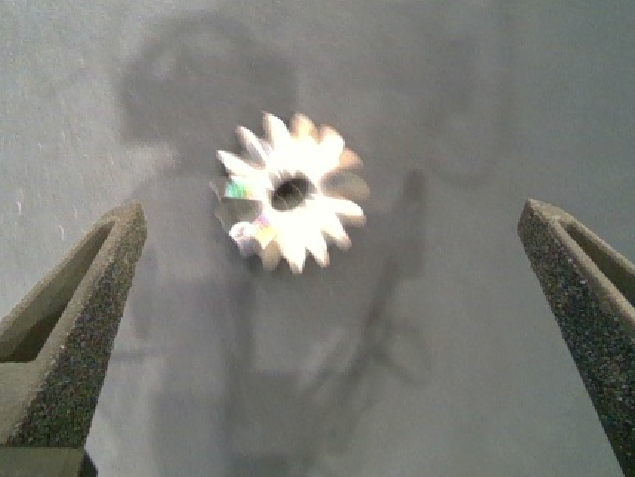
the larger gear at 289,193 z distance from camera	17 cm
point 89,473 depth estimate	6 cm
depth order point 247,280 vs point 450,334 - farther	point 450,334
